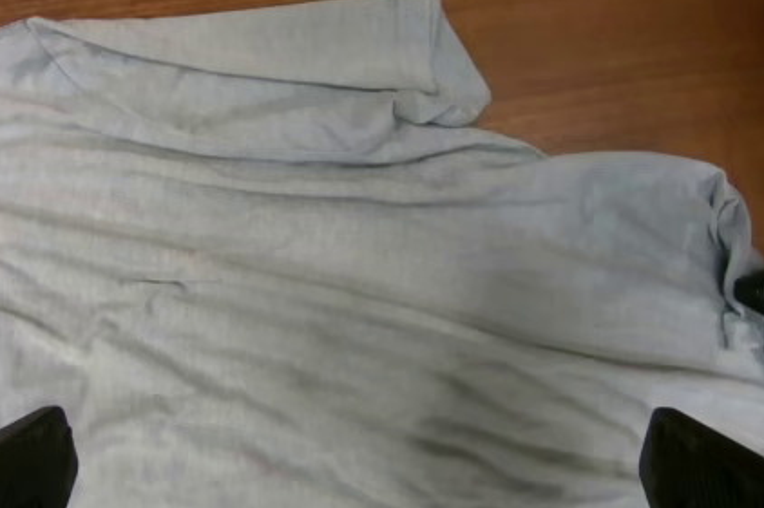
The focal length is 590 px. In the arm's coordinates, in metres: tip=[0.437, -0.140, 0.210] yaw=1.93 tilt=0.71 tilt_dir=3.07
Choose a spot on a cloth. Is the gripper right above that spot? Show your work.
Cloth: pixel (171, 225)
Going straight down, the gripper lands at: (212, 364)
Gap right in the picture ≈ -0.025 m
Gap up in the picture ≈ 0.071 m
Picture right, in the arm's axes = (cos(yaw), sin(yaw)) = (cos(1.93), sin(1.93)) = (-0.352, 0.936)
Picture up, in the arm's axes = (-sin(yaw), cos(yaw)) = (-0.936, -0.352)
Move = gap right × picture right + gap up × picture up = -0.025 × (-0.352, 0.936) + 0.071 × (-0.936, -0.352) = (-0.058, -0.048) m
Target = tip + move = (0.437, -0.140) + (-0.058, -0.048) = (0.379, -0.188) m
Length of the move = √((-0.058)² + (-0.048)²) = 0.075 m
Lined up (within 0.02 m)? 0.075 ≥ 0.02, so no
